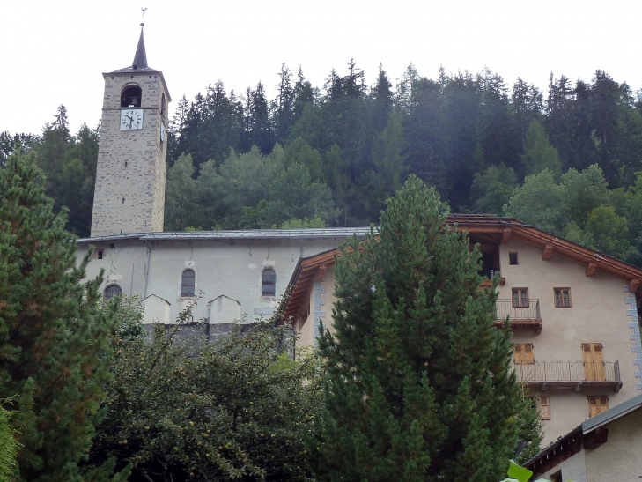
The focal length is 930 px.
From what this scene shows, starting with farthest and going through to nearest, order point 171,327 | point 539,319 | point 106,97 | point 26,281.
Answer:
point 106,97 → point 539,319 → point 171,327 → point 26,281

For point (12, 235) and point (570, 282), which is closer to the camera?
point (12, 235)

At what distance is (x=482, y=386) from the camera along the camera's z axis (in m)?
13.2

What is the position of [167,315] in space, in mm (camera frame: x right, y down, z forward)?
(-6697, 3272, 40472)

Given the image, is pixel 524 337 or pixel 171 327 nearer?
pixel 171 327

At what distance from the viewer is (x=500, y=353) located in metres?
13.4

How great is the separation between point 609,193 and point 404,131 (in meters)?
20.0

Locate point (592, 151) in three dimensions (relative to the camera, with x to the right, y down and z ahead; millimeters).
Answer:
(22063, -7306, 75302)

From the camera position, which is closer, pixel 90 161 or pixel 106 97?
pixel 106 97

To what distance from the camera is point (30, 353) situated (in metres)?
12.0

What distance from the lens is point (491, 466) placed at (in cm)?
1233

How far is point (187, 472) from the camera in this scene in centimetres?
1542

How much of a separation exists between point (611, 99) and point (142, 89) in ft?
139

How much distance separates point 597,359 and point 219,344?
14.1 m

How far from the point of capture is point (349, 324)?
560 inches

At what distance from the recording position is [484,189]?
71056mm

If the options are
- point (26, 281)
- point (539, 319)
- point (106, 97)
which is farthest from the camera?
point (106, 97)

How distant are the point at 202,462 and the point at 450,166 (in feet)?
204

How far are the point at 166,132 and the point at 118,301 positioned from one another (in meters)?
44.1

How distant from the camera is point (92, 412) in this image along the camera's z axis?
11.6 metres

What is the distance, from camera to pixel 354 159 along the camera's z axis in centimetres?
7656

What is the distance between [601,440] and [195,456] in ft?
20.8

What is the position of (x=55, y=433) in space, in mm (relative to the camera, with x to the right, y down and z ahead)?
(-3250, 2354, 11353)
